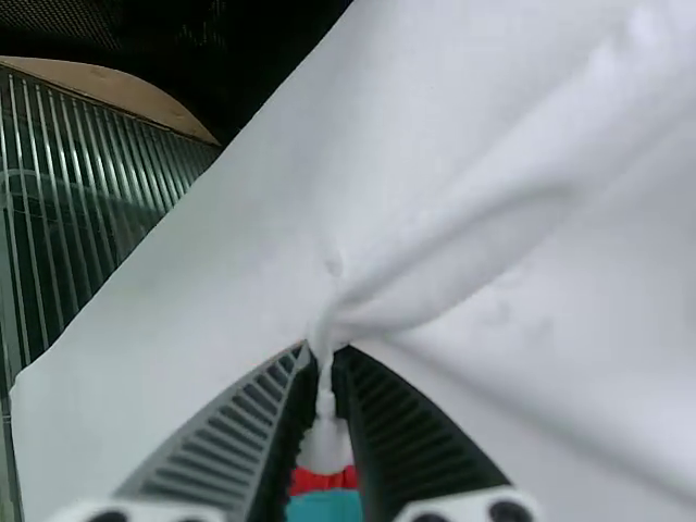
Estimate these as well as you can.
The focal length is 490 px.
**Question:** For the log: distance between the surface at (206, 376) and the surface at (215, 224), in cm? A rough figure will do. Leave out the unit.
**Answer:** 11

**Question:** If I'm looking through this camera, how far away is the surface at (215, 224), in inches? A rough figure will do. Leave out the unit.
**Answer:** 15

